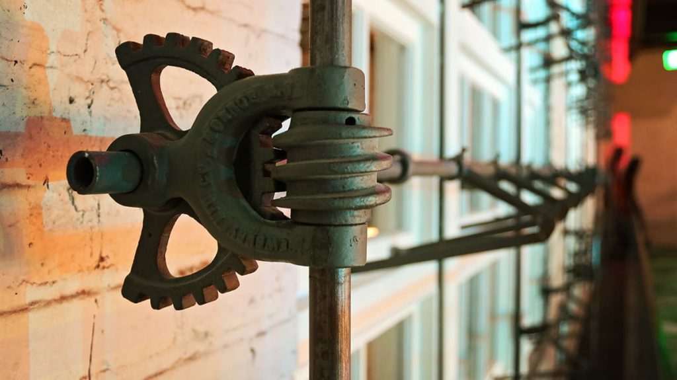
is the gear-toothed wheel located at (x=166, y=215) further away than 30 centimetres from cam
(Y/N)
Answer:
Y.
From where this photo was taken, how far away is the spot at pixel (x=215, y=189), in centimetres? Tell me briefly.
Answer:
Maybe 57.8 centimetres.
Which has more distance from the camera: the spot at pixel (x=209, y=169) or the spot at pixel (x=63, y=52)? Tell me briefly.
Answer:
Looks like the spot at pixel (x=63, y=52).
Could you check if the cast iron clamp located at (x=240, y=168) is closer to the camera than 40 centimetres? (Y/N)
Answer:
N.
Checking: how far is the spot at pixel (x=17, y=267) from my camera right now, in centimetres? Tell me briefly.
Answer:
Looks like 63.9 centimetres.
